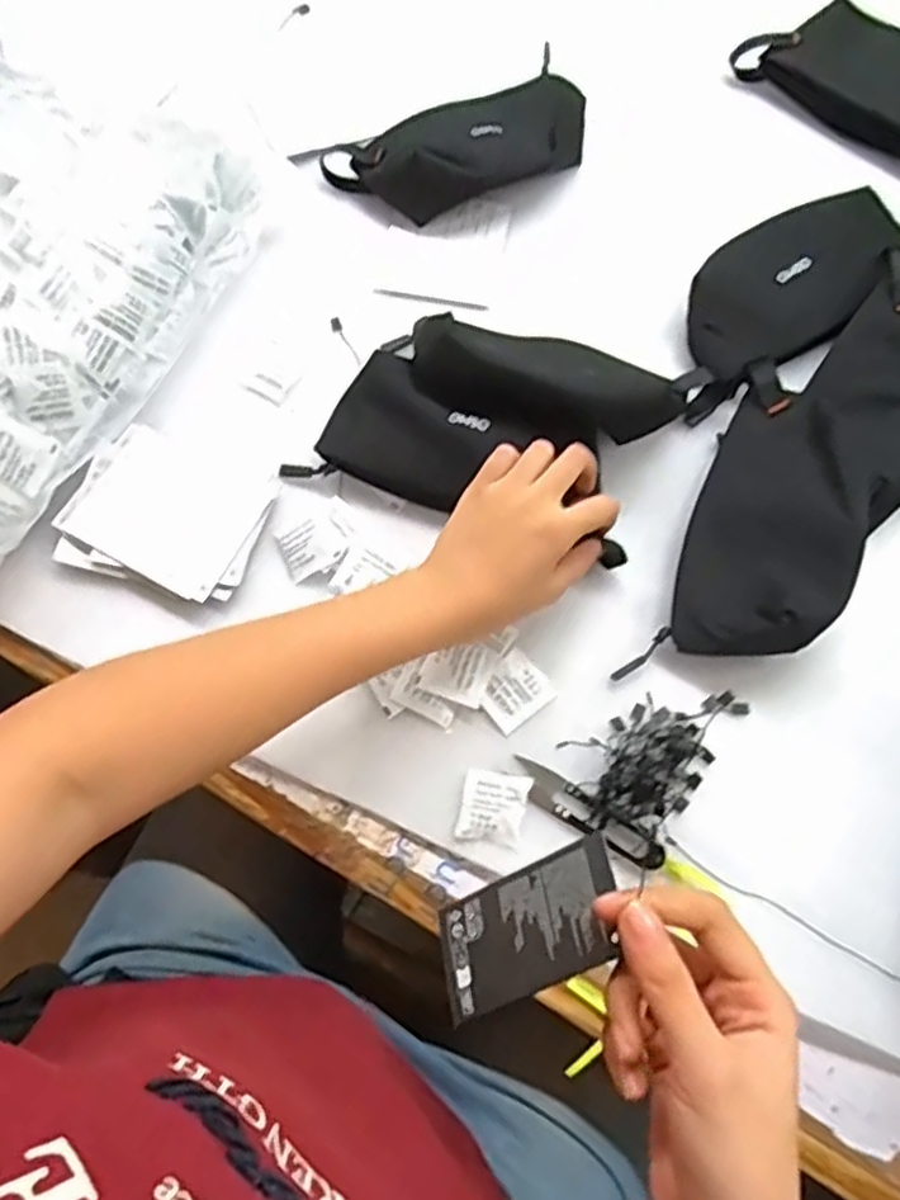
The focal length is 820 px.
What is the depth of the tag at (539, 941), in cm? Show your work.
Endpoints: (442, 963), (615, 887)
Physical size ≈ 7.8 cm
Apparent size = √((615 - 442)² + (963 - 887)²) = 189 px
Distance = focal length · physical size / apparent size = 820 · 7.8 / 189 = 33.8 cm
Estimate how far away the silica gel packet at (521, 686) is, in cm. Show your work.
Endpoints: (538, 668), (488, 718)
Physical size ≈ 4.4 cm
Apparent size = √((538 - 488)² + (718 - 668)²) = 71 px
Distance = focal length · physical size / apparent size = 820 · 4.4 / 71 = 50.8 cm
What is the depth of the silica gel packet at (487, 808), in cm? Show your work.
Endpoints: (499, 772), (483, 843)
Physical size ≈ 4.3 cm
Apparent size = √((499 - 483)² + (843 - 772)²) = 73 px
Distance = focal length · physical size / apparent size = 820 · 4.3 / 73 = 48.3 cm
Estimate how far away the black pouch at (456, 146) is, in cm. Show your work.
Endpoints: (343, 193), (580, 89)
Physical size ≈ 20.3 cm
Apparent size = √((580 - 343)² + (193 - 89)²) = 259 px
Distance = focal length · physical size / apparent size = 820 · 20.3 / 259 = 64.3 cm
